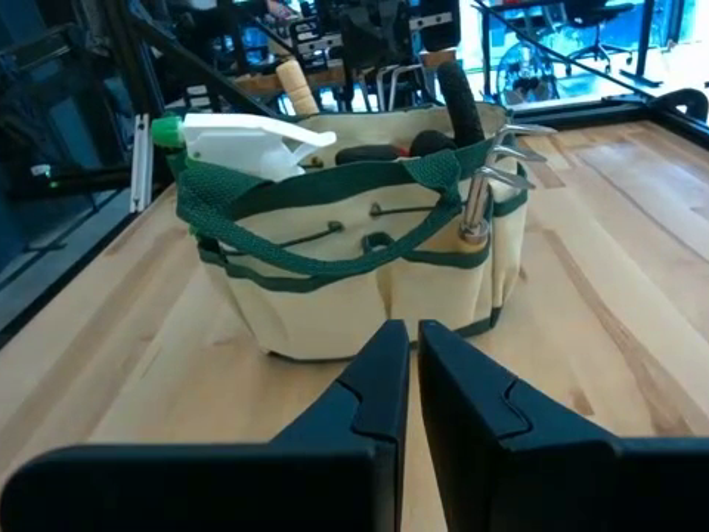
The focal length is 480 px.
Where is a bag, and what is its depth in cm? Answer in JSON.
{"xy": [336, 256], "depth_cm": 25.0}
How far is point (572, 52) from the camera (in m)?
3.86
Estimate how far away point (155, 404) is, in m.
0.32
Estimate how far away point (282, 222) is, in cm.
24.2
